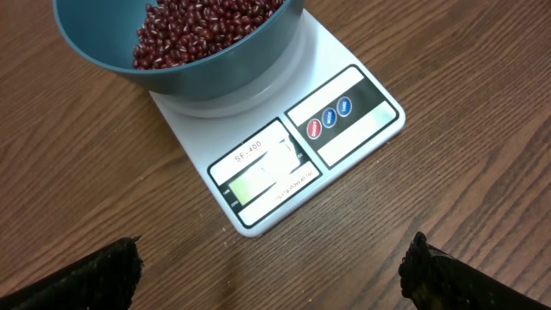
Should the TCP slide left or right to align with the blue bowl at [98, 22]?
=> left
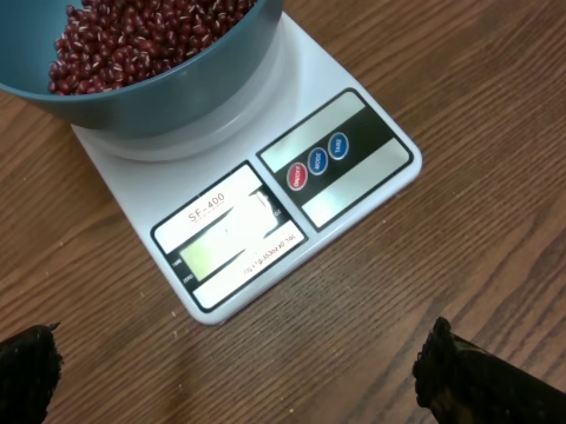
Should the TCP slide left or right to align with the blue bowl at [1, 31]?
=> left
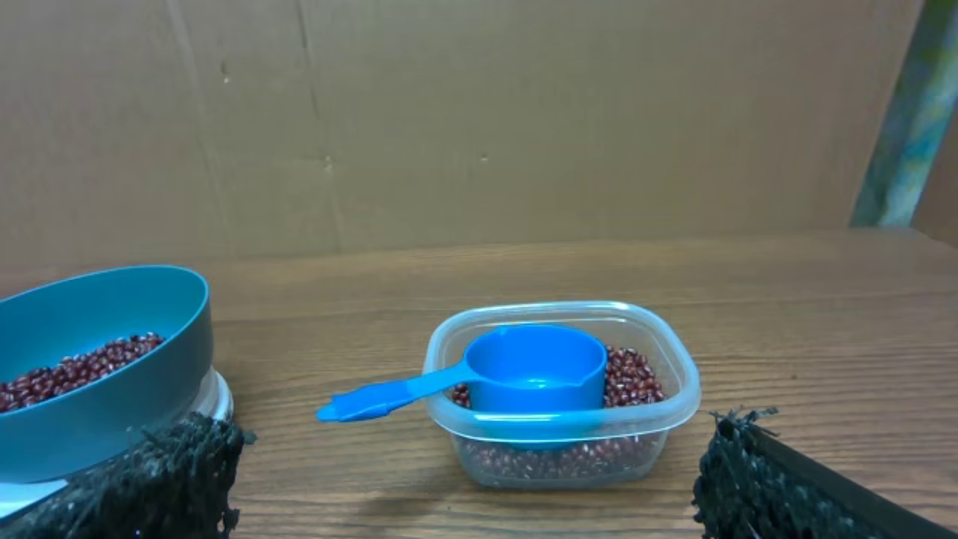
Should the TCP slide left or right to align with the bowl at [62, 434]?
=> left
